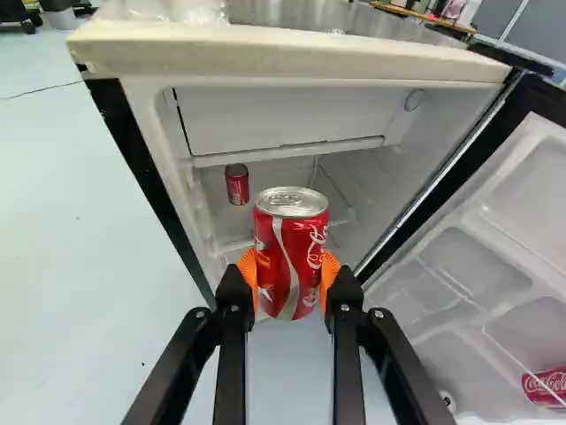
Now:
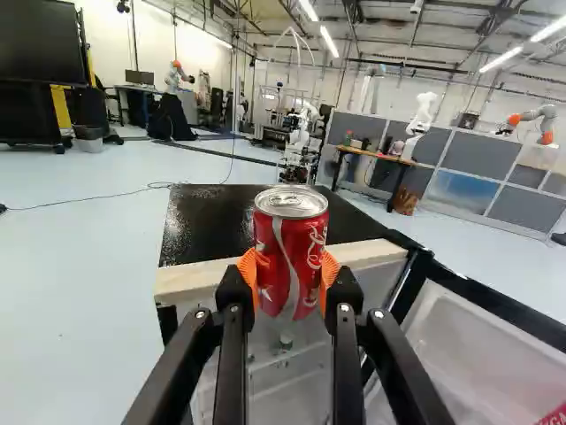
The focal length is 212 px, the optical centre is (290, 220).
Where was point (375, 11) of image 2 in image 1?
out of view
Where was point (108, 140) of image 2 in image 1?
[81, 13]
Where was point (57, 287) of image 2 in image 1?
[61, 174]
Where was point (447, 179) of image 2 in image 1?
hidden
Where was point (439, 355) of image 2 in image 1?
[505, 224]
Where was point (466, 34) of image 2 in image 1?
out of view
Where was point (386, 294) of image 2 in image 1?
[448, 150]
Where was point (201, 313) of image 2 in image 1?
on the gripper
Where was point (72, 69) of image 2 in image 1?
out of view
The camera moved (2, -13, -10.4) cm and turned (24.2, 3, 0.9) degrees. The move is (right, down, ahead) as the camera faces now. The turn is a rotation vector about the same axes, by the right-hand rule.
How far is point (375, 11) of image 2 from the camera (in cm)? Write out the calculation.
In image 1: out of view, so can't triangulate
Depth ≈ 607.6 cm
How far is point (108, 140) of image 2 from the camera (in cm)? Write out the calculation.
In image 1: (81, 13)
Lens distortion: too large to triangulate
Depth ≈ 393.3 cm
